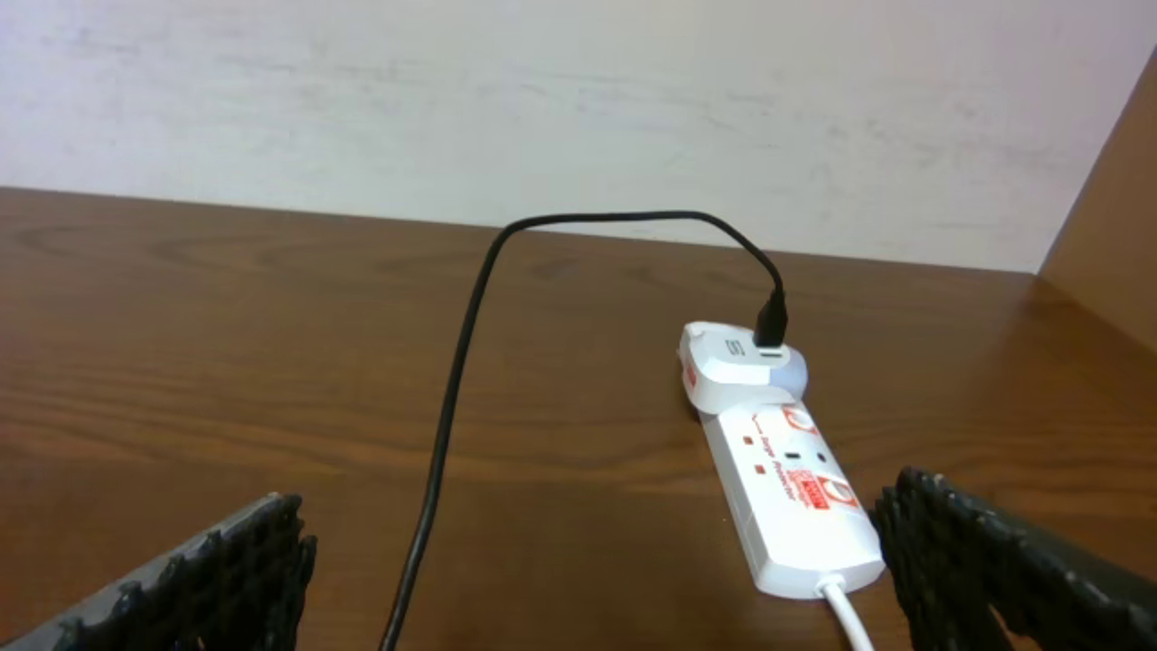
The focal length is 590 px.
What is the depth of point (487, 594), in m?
0.26
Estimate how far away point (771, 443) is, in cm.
32.7
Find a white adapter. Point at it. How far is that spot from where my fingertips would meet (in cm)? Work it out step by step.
Where the fingertips would meet: pixel (571, 538), depth ≈ 9.5 cm
White adapter: pixel (808, 539), depth ≈ 27.2 cm
Ahead = object depth - fingertip depth = 27.2 - 9.5 = 17.7 cm
Right of the fingertips ≈ 11.0 cm
Down from the fingertips ≈ 6.7 cm
Distance = √(ahead² + right² + down²) = √(17.7² + 11.0² + 6.7²) = 21.9 cm
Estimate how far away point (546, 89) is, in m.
0.55
